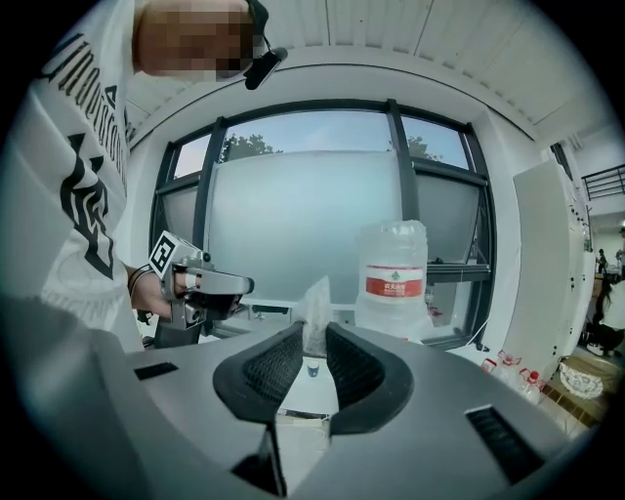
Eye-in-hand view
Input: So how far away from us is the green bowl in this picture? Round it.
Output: I'd need a view that shows the green bowl, and this one doesn't.
Input: Can you see whether point [264, 278] or point [234, 288] is farther from the camera?
Output: Point [264, 278] is deeper.
Input: Check whether the camera can see a red label.
Output: yes
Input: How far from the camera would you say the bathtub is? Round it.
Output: I can't find the bathtub in this picture.
